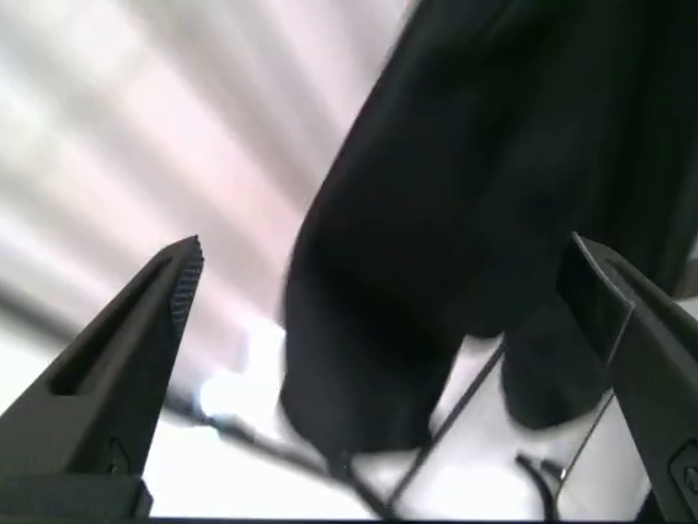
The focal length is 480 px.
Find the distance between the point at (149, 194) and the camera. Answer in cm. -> around 105.4 centimetres
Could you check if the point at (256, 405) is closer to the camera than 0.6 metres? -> nope
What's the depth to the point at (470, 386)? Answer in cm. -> around 113.2 centimetres
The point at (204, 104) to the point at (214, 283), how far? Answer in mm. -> around 448 millimetres
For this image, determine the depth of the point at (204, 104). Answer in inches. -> around 41.5 inches
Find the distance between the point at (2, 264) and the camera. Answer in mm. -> around 934 millimetres
